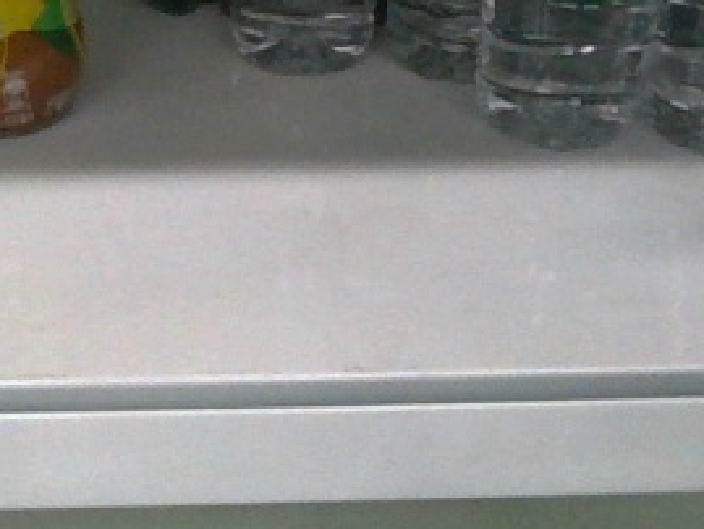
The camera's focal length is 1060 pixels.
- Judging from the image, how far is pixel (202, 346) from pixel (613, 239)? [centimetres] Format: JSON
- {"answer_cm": 14.4}
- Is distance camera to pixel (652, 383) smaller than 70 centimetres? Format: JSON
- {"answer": true}
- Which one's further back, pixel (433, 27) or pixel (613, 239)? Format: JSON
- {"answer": "pixel (433, 27)"}
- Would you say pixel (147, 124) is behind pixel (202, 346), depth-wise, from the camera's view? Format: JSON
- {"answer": true}
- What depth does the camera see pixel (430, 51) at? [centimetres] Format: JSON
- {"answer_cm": 44.6}
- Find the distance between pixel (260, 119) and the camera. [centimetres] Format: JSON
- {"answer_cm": 41.8}
